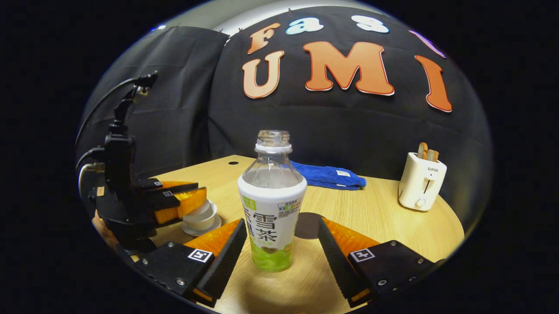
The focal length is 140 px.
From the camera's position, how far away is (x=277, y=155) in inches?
4.11

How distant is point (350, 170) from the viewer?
50.4 centimetres

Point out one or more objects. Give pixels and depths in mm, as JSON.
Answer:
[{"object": "bottle", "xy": [271, 205], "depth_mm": 93}, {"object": "teacup", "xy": [201, 217], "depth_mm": 183}]

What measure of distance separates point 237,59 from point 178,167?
917 millimetres

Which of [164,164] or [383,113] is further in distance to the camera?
[164,164]

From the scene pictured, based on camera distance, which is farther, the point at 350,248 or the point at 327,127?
the point at 327,127

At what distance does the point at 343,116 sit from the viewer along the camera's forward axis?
1.501 feet

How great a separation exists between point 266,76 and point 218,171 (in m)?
0.552

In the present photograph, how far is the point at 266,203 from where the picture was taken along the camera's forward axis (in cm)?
9.2

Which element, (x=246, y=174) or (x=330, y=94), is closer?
(x=246, y=174)

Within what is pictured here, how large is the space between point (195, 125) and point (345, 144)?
865 millimetres

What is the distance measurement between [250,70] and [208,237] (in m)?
0.833

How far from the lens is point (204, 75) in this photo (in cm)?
73.9

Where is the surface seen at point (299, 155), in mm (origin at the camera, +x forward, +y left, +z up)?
(599, -86, 7)

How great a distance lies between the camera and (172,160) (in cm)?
77.0

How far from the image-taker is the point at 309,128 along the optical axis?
54.6cm

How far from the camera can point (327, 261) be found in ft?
0.473

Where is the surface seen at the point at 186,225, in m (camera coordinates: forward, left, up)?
(0.191, 0.176, -0.144)
